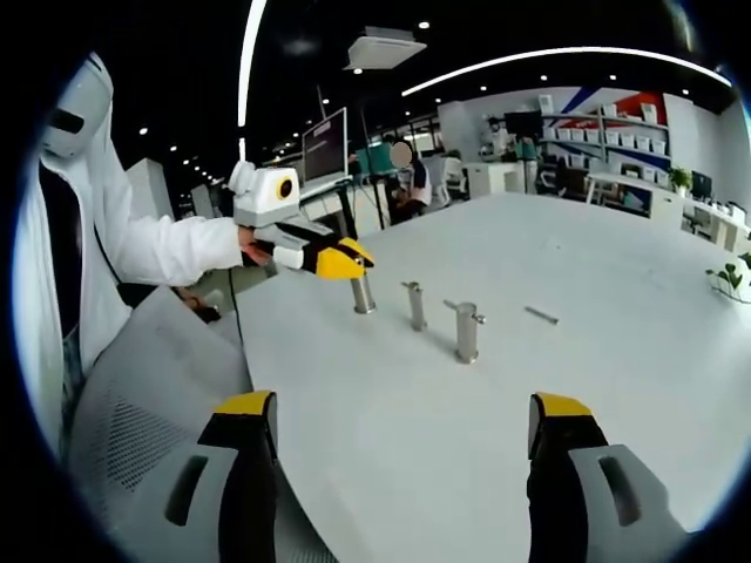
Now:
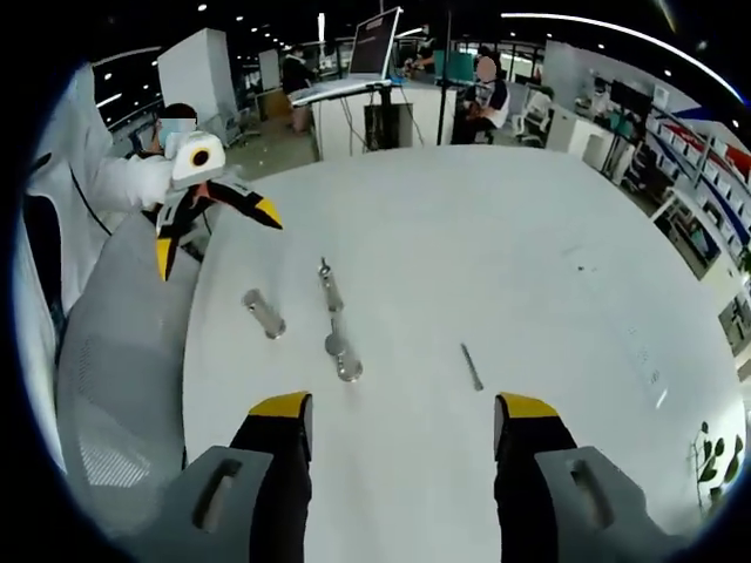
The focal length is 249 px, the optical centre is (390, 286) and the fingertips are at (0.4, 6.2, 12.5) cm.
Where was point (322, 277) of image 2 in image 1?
[412, 291]
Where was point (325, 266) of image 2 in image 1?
[412, 282]
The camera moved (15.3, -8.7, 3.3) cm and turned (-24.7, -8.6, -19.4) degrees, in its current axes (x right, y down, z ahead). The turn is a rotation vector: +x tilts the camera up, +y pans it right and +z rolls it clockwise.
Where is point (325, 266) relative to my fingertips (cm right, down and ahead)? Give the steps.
Same point in image 1: (412, 282)
Lens distortion: small
With the camera's turn undone = (412, 282) rotated by (24.7, 8.6, 19.4) degrees = (474, 183)
Parallax in x = 474 - 325 = 149 px
Pixels from centre = 474 - 390 = 84 px
Depth = (focal length × move right - pixels from centre × move ahead) / parallax = (249 × 15.3 - 84 × 3.3) / 149 = (3809.7 - 277.2) / 149 = 3532.5 / 149 = 23.7 cm
Right of the camera ≈ -6.4 cm
Down from the camera ≈ -1.9 cm
From the fingertips = (right, down, depth) - fingertips = (-6.4, -1.9, 23.7) - (0.4, 6.2, 12.5) = (-6.8, -8.1, 11.2) cm
If I closed now, would that point be between the fingertips? no
